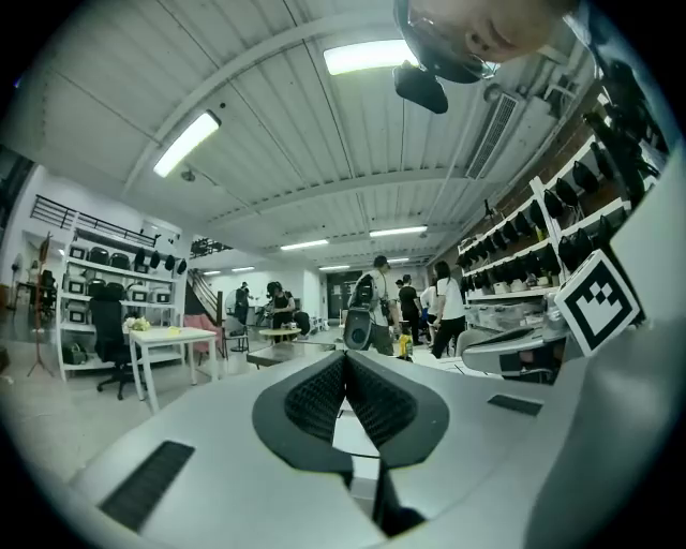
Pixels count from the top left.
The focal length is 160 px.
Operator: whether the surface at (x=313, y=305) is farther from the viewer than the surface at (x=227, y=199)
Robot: Yep.
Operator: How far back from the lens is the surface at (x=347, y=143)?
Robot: 1.69 m.
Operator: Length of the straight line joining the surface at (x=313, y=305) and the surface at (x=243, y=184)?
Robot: 3.62 m.
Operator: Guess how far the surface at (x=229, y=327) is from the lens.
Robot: 2.85 m.
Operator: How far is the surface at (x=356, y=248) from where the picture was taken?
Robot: 4.90 m.
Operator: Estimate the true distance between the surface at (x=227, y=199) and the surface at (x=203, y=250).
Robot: 3.31 m.
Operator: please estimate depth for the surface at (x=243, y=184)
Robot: 2.20 m.
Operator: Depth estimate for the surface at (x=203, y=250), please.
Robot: 4.45 m.
